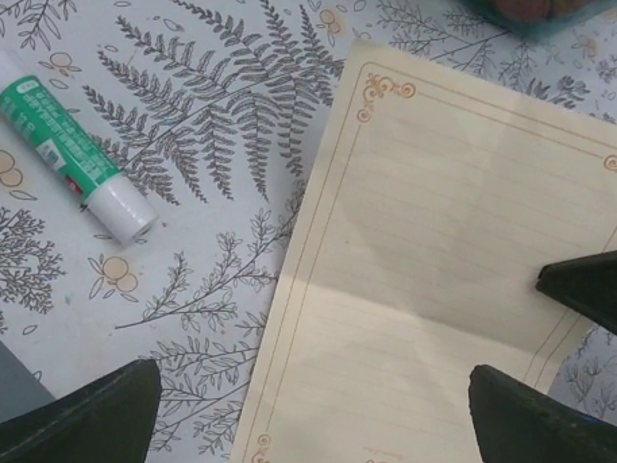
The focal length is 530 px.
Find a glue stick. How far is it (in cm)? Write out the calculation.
Location: (18, 92)
Endpoints: (46, 162), (82, 130)
Span in pixels = sqrt((82 - 46)^2 + (162 - 130)^2) = 48 px
True span: about 1.9 cm
Depth = focal length * true span / span in pixels = 530 * 1.9 / 48 = 21.0 cm
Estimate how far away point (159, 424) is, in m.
0.224
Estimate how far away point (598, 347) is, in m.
0.354
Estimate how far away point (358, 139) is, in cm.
22.2
